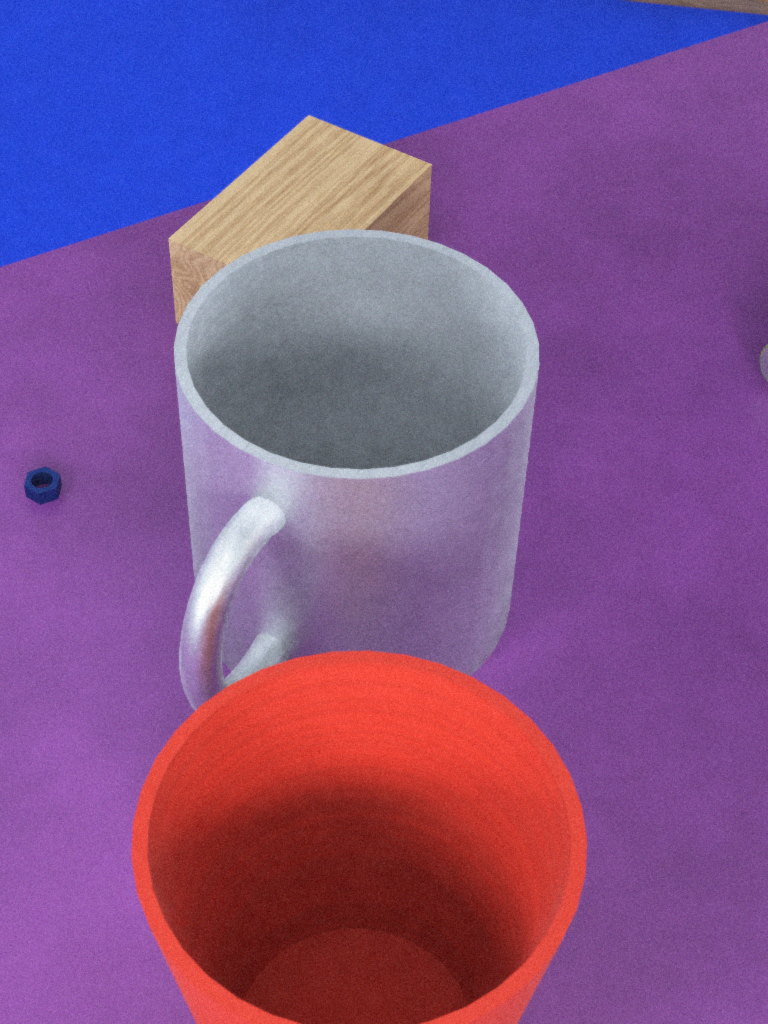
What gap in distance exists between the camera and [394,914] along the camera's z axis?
1.348ft

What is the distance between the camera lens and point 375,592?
42.4cm

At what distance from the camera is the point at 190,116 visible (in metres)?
1.806

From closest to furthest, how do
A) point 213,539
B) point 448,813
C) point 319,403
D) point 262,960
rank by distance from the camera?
point 448,813
point 262,960
point 213,539
point 319,403

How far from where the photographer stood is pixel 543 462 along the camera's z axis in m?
0.527

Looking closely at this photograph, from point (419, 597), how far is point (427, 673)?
0.073 m

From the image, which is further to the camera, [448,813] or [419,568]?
[419,568]

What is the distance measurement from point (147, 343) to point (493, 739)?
0.245 m

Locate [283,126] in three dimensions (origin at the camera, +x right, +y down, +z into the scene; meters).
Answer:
(-0.104, -0.399, 1.798)

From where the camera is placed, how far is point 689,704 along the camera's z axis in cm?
46.8

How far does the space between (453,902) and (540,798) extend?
0.058 m

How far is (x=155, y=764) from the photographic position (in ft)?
1.121

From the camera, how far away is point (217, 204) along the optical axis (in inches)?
21.68

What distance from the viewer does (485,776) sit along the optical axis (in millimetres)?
366

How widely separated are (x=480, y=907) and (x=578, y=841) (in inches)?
2.45

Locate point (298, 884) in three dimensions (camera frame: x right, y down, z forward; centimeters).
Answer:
(-2.0, 8.6, 40.1)

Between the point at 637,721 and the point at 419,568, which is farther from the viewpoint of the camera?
the point at 637,721
